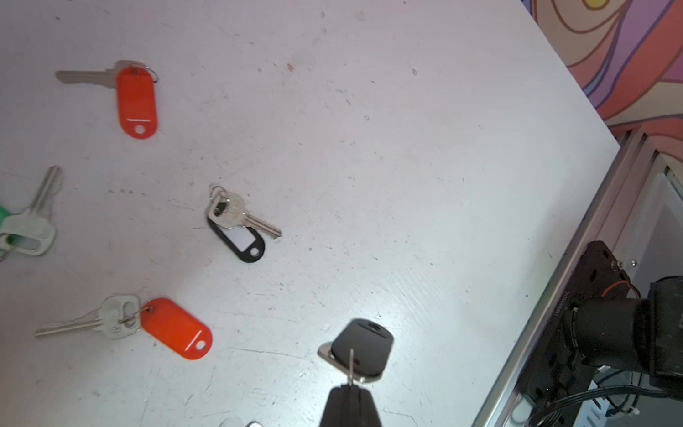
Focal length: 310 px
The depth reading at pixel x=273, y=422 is 20.8 centimetres.
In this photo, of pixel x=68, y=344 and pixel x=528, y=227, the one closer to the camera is pixel x=68, y=344.
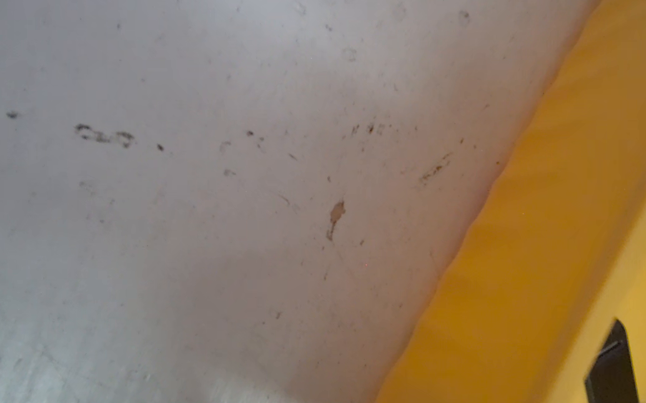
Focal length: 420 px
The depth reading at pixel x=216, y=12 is 11.0 centimetres.
